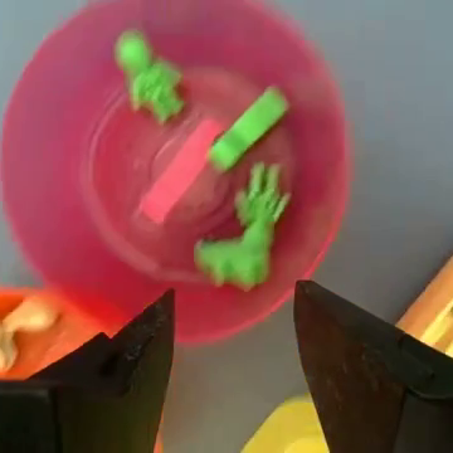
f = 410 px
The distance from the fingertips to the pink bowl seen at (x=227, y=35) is 94 mm.
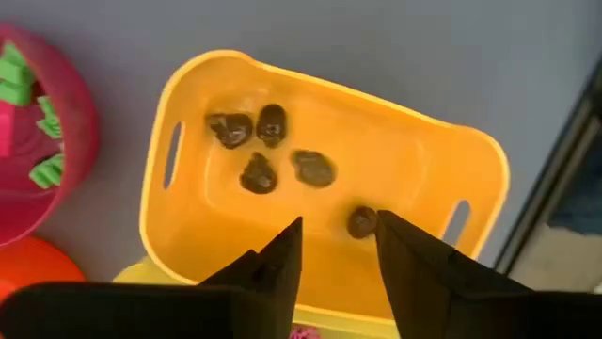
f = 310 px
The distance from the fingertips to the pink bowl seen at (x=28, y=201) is 182 mm.
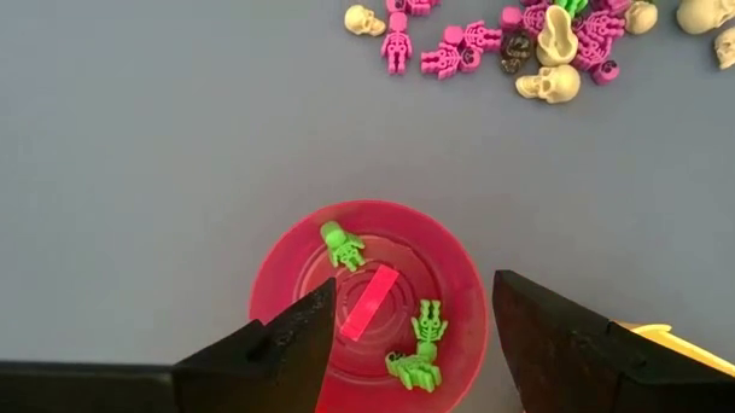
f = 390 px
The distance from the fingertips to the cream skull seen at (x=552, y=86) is 176 mm.
